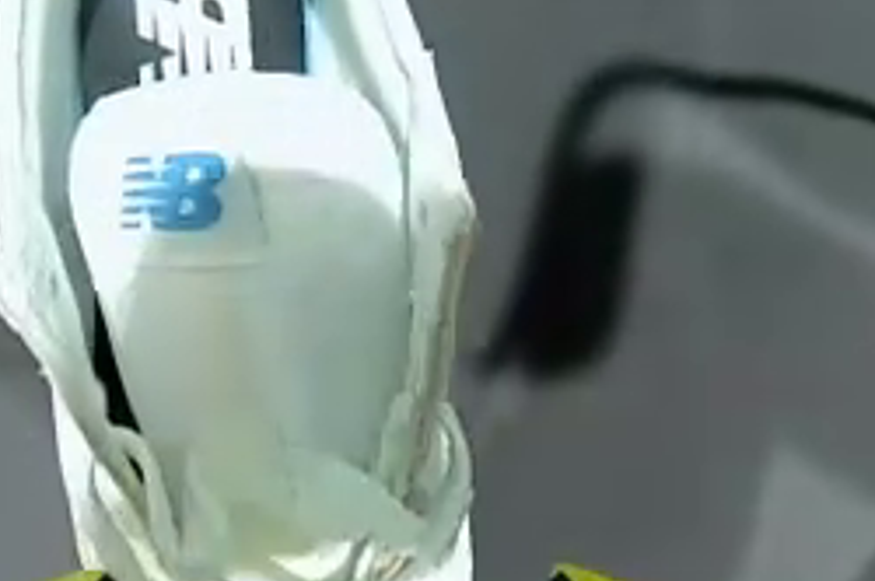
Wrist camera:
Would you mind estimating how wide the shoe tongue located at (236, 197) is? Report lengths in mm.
51 millimetres

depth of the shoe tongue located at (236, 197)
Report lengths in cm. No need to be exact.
11 centimetres

